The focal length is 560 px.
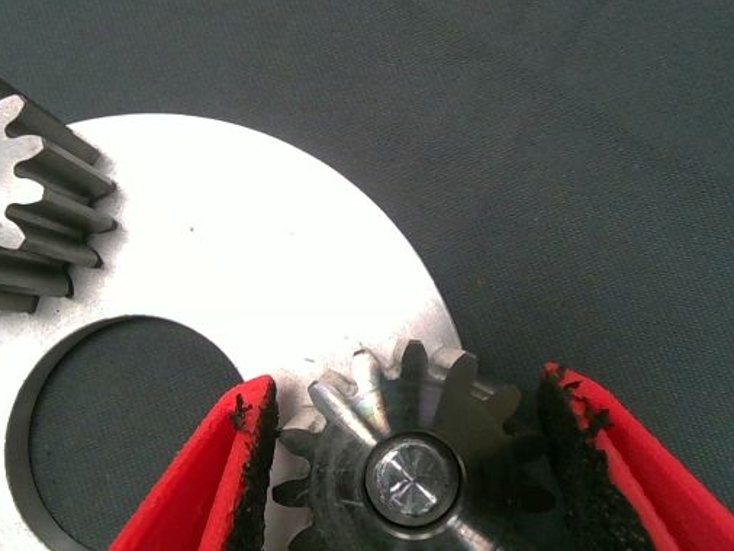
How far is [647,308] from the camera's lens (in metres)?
0.130

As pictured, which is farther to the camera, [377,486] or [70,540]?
[70,540]

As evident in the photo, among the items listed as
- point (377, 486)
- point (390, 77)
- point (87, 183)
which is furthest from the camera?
point (390, 77)

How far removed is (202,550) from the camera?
0.065 m

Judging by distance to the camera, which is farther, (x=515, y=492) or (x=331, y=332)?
(x=331, y=332)

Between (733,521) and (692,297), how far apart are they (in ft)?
0.260

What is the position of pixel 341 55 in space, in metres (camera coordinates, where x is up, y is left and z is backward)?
(0.055, 0.006, -0.135)

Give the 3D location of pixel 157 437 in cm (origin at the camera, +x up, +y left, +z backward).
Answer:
(-3.5, 4.6, -12.4)

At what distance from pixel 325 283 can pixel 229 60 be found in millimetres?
62

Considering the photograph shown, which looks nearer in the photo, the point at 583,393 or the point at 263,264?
the point at 583,393

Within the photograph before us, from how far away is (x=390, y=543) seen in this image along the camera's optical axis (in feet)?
0.276

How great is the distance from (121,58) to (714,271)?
0.499ft

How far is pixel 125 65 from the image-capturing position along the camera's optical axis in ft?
0.437

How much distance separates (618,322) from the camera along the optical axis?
0.422ft

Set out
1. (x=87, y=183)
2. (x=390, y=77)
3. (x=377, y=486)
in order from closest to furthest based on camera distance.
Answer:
(x=377, y=486) < (x=87, y=183) < (x=390, y=77)

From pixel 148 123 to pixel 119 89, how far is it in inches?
0.68

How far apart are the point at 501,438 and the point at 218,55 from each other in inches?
4.27

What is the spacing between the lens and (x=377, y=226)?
12.4 centimetres

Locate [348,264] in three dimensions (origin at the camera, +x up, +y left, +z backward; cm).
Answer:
(0.2, 0.4, -12.0)

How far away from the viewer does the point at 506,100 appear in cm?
13.5

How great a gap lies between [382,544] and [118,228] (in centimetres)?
8.3

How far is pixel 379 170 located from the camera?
0.426 ft

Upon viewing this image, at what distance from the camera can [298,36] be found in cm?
13.5
